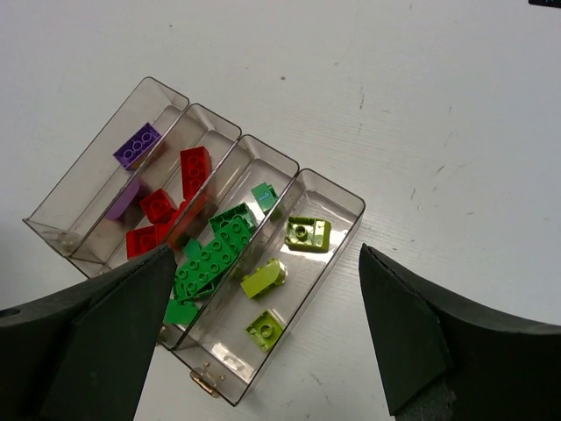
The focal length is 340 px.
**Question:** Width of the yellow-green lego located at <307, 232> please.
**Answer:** 4.8 cm.

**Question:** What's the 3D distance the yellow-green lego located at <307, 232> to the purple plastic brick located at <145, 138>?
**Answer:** 25.0 cm.

